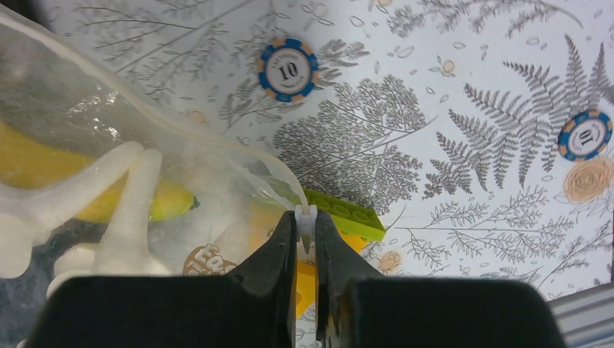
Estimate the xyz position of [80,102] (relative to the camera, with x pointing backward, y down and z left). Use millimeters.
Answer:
(-197, -44, 139)

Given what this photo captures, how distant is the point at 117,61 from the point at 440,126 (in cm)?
22.3

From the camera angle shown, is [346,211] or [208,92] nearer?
[208,92]

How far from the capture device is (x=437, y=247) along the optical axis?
0.275m

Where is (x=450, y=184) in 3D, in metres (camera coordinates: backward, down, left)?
(-0.253, 0.009, -0.113)

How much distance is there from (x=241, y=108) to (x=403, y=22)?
0.120m

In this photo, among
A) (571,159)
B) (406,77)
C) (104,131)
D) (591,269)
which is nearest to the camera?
(104,131)

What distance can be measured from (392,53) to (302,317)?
233mm

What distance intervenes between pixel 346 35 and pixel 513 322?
0.673 ft

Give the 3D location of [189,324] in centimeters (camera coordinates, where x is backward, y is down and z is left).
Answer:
(-3.5, 1.6, 1.3)

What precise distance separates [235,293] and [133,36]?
21.1 cm

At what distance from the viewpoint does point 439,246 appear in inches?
10.82

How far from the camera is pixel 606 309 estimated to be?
31.8 centimetres

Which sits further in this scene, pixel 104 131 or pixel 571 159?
pixel 571 159

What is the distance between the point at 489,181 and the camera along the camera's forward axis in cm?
25.5

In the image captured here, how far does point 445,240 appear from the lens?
10.75 inches

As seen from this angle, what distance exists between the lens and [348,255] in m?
0.094

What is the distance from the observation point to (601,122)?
0.240 meters

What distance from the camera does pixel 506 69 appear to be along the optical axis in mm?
223

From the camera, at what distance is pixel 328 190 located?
0.247 meters

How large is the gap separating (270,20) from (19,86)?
0.152 m

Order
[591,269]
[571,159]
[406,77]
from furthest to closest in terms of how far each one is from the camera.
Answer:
[591,269]
[571,159]
[406,77]

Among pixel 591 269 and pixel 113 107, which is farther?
pixel 591 269
